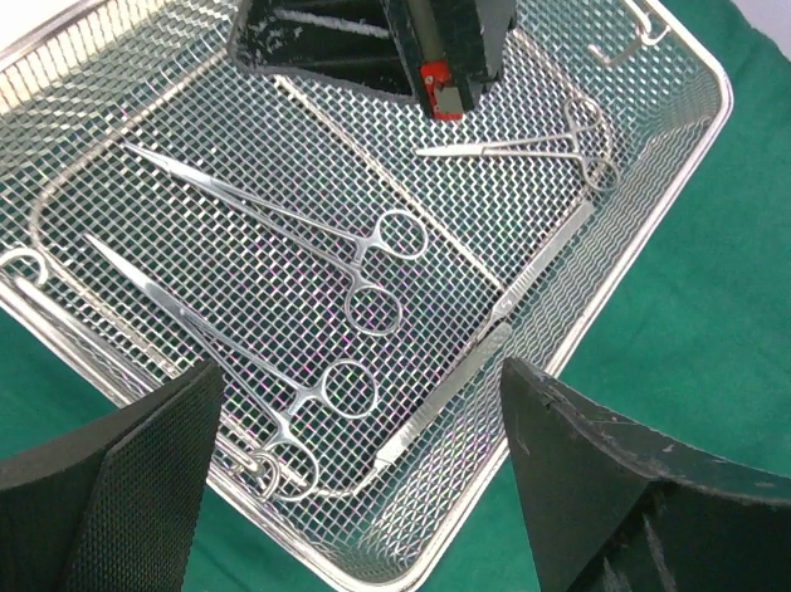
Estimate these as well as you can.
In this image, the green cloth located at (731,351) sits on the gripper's right.
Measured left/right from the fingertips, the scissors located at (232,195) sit seven centimetres to the left.
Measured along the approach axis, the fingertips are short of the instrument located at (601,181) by twenty centimetres.
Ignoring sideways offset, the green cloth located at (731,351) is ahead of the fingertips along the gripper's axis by twelve centimetres.
